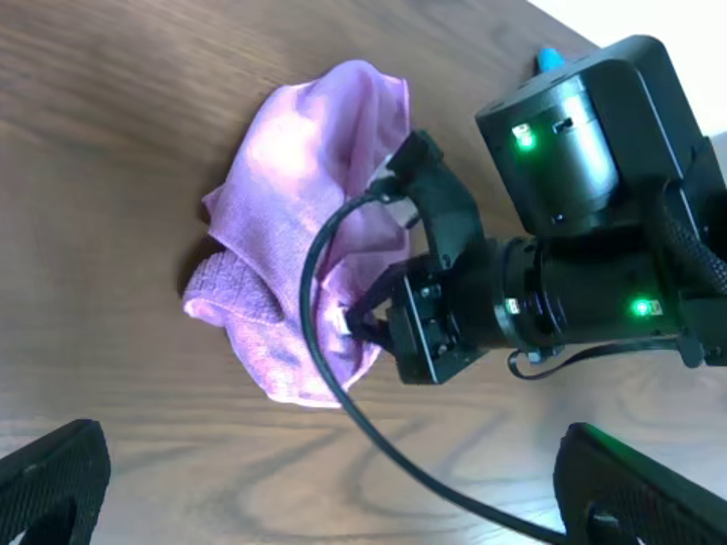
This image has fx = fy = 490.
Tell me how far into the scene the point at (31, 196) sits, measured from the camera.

27 centimeters

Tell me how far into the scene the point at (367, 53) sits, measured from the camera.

47 centimeters

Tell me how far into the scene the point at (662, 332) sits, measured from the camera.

21 centimeters

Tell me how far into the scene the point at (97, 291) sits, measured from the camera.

28 centimeters

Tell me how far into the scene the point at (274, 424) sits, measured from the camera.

33 centimeters

